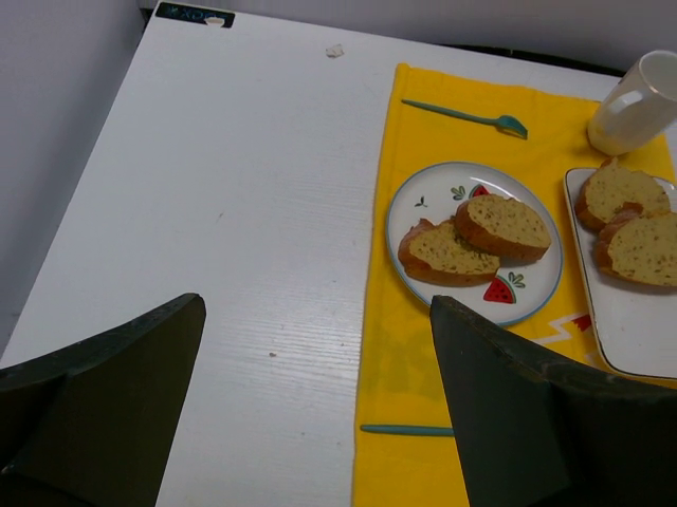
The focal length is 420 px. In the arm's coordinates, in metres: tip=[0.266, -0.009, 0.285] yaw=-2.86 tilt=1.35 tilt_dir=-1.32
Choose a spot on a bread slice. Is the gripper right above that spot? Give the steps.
Bread slice: pixel (434, 254)
Where the gripper would land: (288, 402)
Gap right in the image ~ 0.144 m
Gap up in the image ~ 0.148 m
Image right, in the arm's axes = (cos(yaw), sin(yaw)) = (cos(-2.86), sin(-2.86)) = (-0.961, -0.278)
Image up, in the arm's axes = (-sin(yaw), cos(yaw)) = (0.278, -0.961)
Move = gap right * image right + gap up * image up = 0.144 * (-0.961, -0.278) + 0.148 * (0.278, -0.961) = (-0.097, -0.182) m
New position = tip + move = (0.266, -0.009) + (-0.097, -0.182) = (0.169, -0.191) m
Length of the move = sqrt((-0.097)**2 + (-0.182)**2) = 0.206 m
Lined up (within 0.02 m)? 0.206 >= 0.02, so no
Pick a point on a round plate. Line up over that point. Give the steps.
Round plate: pixel (434, 192)
Where the gripper would land: (288, 402)
Gap right in the image ~ 0.161 m
Gap up in the image ~ 0.242 m
Image right, in the arm's axes = (cos(yaw), sin(yaw)) = (cos(-2.86), sin(-2.86)) = (-0.961, -0.278)
Image up, in the arm's axes = (-sin(yaw), cos(yaw)) = (0.278, -0.961)
Move = gap right * image right + gap up * image up = 0.161 * (-0.961, -0.278) + 0.242 * (0.278, -0.961) = (-0.087, -0.277) m
New position = tip + move = (0.266, -0.009) + (-0.087, -0.277) = (0.179, -0.286) m
Length of the move = sqrt((-0.087)**2 + (-0.277)**2) = 0.290 m
Lined up before the move (within 0.02 m)? 0.290 >= 0.02, so no
